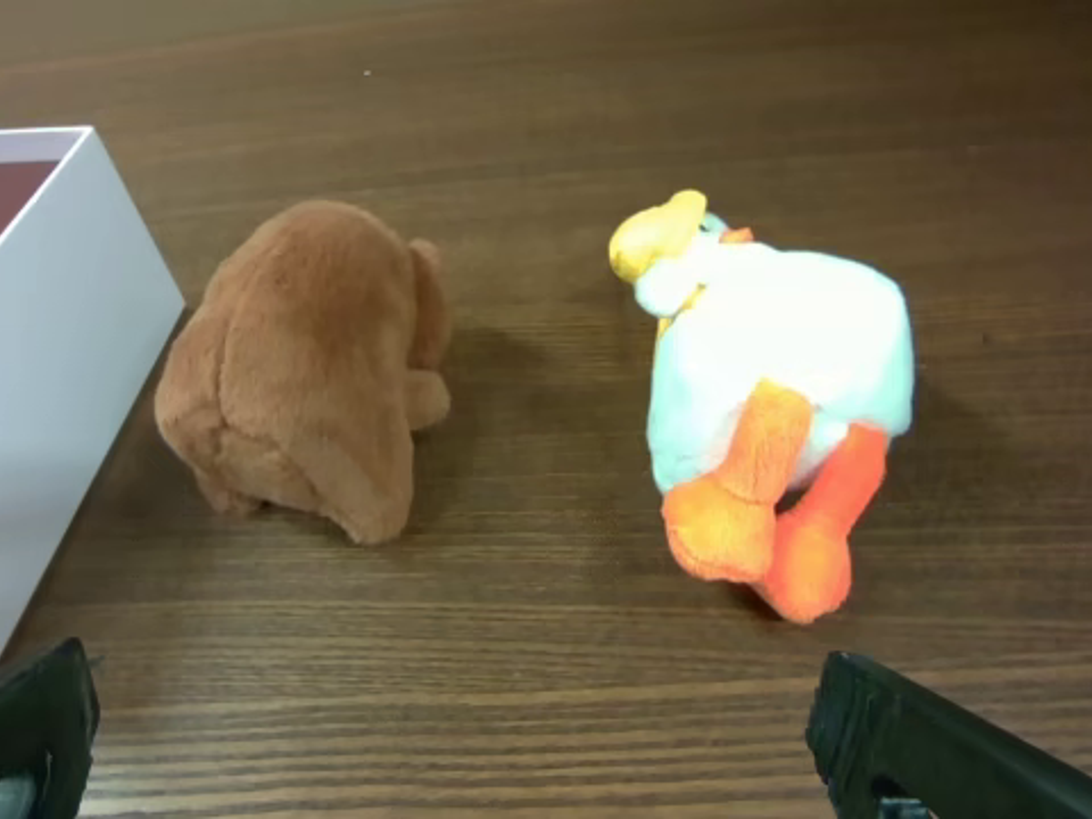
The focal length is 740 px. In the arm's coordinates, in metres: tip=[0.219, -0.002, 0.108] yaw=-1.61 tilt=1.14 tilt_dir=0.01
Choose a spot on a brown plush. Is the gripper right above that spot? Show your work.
Brown plush: at (315, 376)
Where the gripper would land: below the image
Offset right in the image: about -0.050 m
Offset up in the image: about 0.110 m
Image right, in the arm's axes = (cos(yaw), sin(yaw)) = (cos(-1.61), sin(-1.61)) = (-0.039, -0.999)
Image up, in the arm's axes = (-sin(yaw), cos(yaw)) = (0.999, -0.039)
Move = offset right * image right + offset up * image up = -0.050 * (-0.039, -0.999) + 0.110 * (0.999, -0.039) = (0.112, 0.046) m
Target = tip + move = (0.219, -0.002) + (0.112, 0.046) = (0.331, 0.044) m
Length of the move = sqrt(0.112^2 + 0.046^2) = 0.121 m
Lined up (within 0.02 m)? 0.121 >= 0.02, so no
